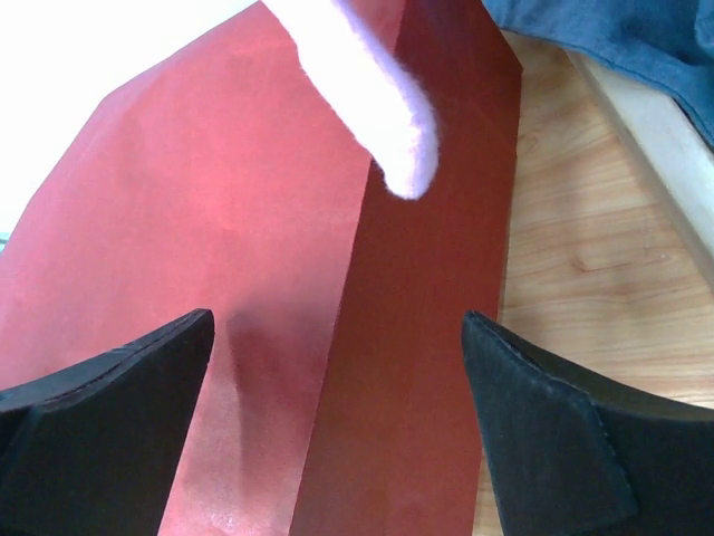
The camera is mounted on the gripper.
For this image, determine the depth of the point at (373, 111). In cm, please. 8 cm
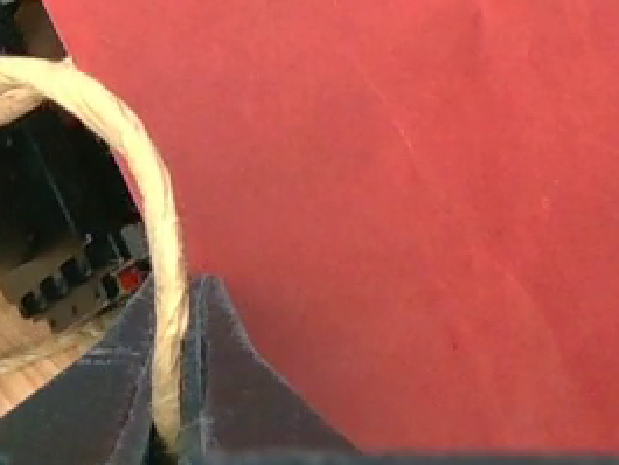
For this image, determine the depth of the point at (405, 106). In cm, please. 22 cm
